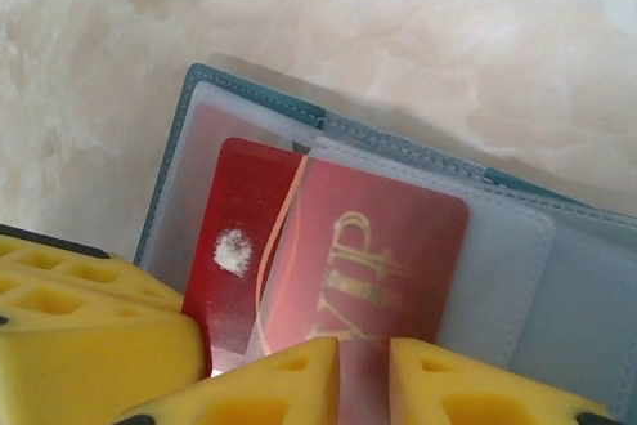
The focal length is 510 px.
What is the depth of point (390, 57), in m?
0.121
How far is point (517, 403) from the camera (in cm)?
6.9
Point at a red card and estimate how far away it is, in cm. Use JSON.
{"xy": [255, 174], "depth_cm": 10.5}
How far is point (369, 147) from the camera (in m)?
0.115
